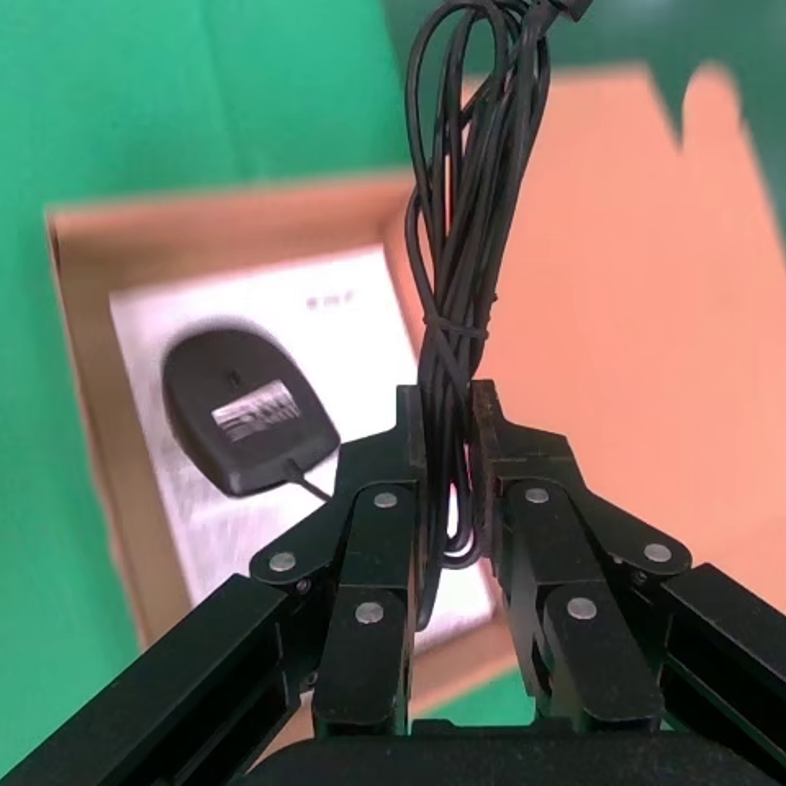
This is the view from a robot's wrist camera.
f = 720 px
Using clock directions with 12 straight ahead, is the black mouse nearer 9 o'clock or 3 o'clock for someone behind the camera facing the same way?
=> 9 o'clock.
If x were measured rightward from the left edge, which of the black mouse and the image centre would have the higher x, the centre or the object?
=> The centre.
